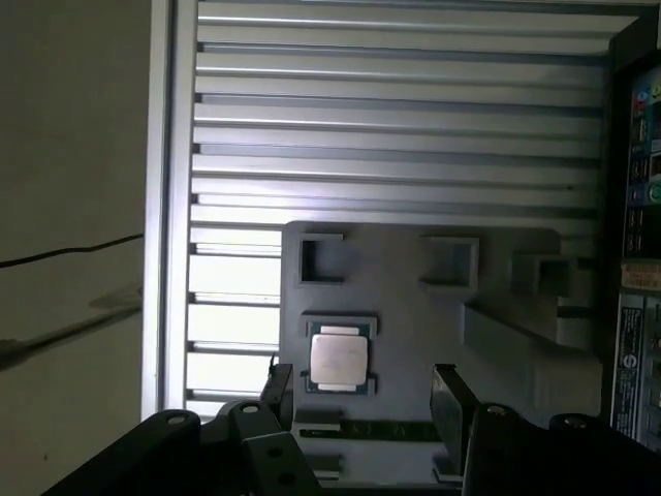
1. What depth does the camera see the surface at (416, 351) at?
320 mm
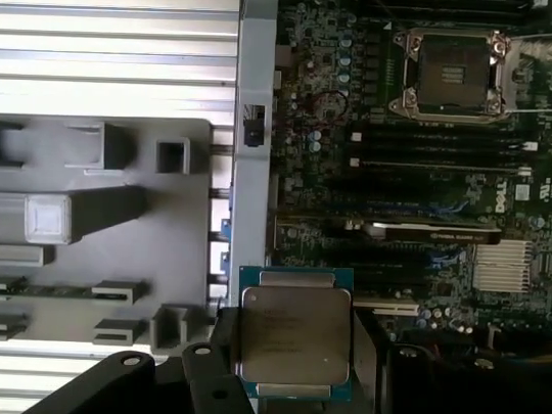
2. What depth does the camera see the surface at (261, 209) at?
195 mm
